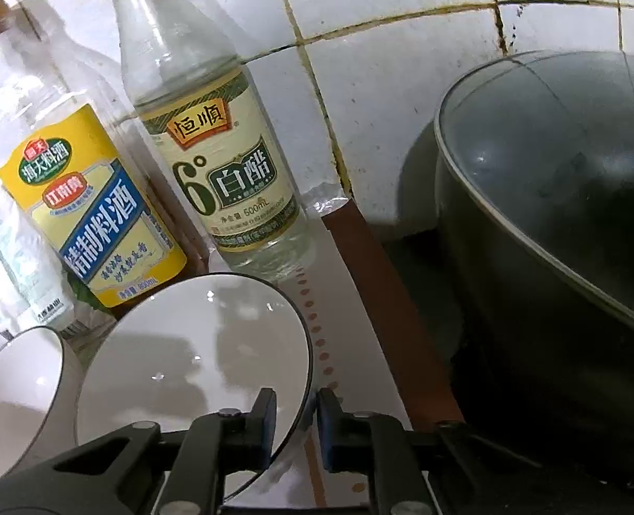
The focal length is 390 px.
i need the depth for the surface at (101,263)
(in cm) Digits only.
22.3

Between the surface at (69,232) and the surface at (173,222), which is at greater depth?
surface at (173,222)

How much more distant than the surface at (483,210) is the surface at (283,55)? (in cm) Digits only.
11.8

